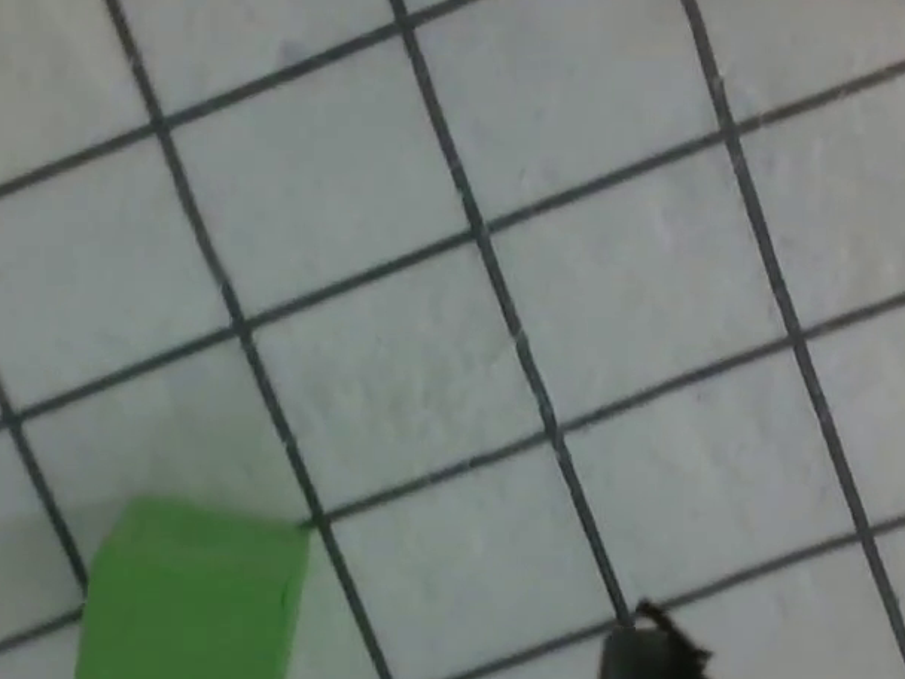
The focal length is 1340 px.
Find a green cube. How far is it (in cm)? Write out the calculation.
Pixel: (198, 572)
Endpoints: (84, 614), (287, 653)
Apparent span = √((287 − 84)² + (653 − 614)²) = 207 px
Actual span ≈ 3.6 cm
Depth = focal length × actual span ÷ apparent span = 1340 × 3.6 ÷ 207 = 23.3 cm
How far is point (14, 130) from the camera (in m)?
0.251
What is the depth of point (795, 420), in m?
0.255
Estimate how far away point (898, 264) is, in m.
0.249
